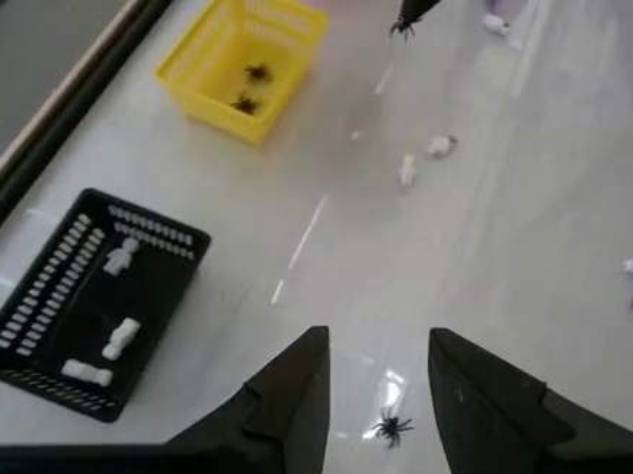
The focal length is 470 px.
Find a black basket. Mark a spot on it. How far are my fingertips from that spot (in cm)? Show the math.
Where the fingertips would meet: at (382, 348), depth ≈ 11.0 cm
Black basket: at (88, 301), depth ≈ 39.1 cm
Ahead = object depth − fingertip depth = 39.1 − 11.0 = 28.1 cm
Right of the fingertips ≈ -21.9 cm
Down from the fingertips ≈ 1.1 cm
Total distance = √(ahead² + right² + down²) = √(28.1² + (-21.9)² + 1.1²) = 35.6 cm
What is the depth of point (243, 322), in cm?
40.8
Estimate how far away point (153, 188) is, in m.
0.443
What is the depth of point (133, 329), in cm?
37.8
